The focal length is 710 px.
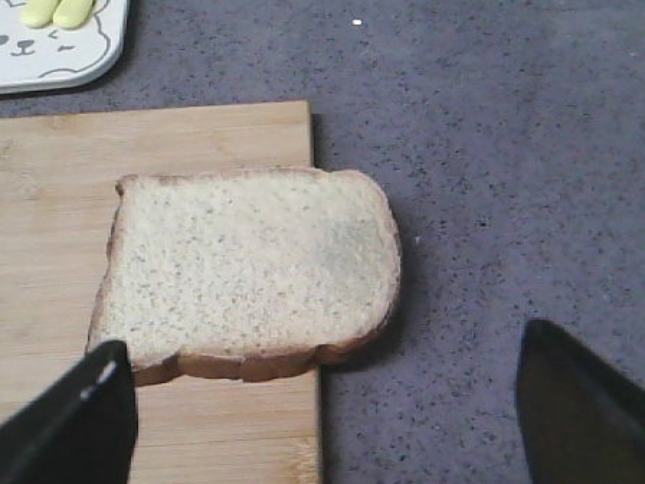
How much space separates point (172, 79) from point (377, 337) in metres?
0.222

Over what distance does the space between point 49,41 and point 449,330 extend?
32.9cm

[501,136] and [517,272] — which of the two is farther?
[501,136]

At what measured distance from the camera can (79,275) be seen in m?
0.352

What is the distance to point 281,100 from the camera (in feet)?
1.422

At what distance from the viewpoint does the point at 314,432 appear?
0.983 feet

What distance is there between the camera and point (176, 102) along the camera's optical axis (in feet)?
1.434

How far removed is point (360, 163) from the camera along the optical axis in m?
0.401

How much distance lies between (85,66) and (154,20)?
63 mm

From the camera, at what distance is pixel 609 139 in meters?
0.400

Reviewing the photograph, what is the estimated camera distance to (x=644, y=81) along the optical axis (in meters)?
0.425

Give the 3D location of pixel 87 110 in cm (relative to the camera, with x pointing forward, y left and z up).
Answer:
(43.8, 14.7, 8.2)

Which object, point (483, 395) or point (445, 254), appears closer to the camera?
point (483, 395)

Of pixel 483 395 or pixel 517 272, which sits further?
pixel 517 272

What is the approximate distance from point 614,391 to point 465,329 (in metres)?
0.252

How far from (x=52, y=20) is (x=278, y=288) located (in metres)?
0.291

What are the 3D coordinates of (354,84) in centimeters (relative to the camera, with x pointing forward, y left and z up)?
(43.9, -2.0, 9.9)

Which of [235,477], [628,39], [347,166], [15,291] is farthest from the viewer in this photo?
[628,39]

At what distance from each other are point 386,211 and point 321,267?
4.3 centimetres

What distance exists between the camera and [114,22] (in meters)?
0.479

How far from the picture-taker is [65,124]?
40.7cm

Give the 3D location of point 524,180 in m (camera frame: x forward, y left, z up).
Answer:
(0.387, -0.110, 0.034)

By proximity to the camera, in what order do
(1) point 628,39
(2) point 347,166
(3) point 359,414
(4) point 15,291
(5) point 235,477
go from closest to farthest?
(5) point 235,477 < (3) point 359,414 < (4) point 15,291 < (2) point 347,166 < (1) point 628,39
